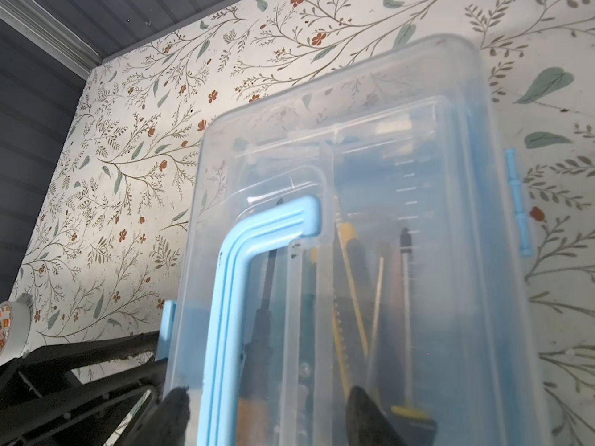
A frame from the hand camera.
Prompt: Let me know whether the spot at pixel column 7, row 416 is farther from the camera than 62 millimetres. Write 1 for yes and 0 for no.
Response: 1

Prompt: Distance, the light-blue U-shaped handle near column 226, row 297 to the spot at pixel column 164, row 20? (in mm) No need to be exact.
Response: 591 millimetres

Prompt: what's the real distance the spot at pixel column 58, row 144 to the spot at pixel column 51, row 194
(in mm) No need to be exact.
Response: 141 millimetres

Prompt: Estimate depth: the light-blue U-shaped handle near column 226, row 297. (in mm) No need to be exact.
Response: 129 millimetres

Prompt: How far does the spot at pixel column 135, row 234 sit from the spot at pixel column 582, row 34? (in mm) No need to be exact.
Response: 451 millimetres

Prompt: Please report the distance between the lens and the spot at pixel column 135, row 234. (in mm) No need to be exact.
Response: 376 millimetres

